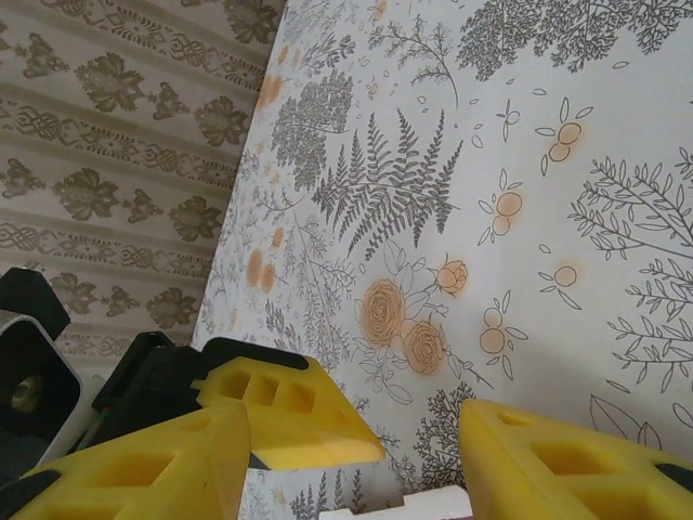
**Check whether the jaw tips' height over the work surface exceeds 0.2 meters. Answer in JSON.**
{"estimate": false}

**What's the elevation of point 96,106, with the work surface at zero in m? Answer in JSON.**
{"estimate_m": 0.164}

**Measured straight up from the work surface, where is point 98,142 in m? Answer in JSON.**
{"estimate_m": 0.154}

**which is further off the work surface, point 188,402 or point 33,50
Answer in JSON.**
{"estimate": "point 33,50"}

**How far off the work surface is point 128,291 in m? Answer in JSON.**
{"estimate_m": 0.082}

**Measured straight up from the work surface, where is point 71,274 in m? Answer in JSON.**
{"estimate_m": 0.153}

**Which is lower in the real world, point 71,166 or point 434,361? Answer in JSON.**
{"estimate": "point 434,361"}

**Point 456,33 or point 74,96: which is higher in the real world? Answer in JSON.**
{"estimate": "point 74,96"}

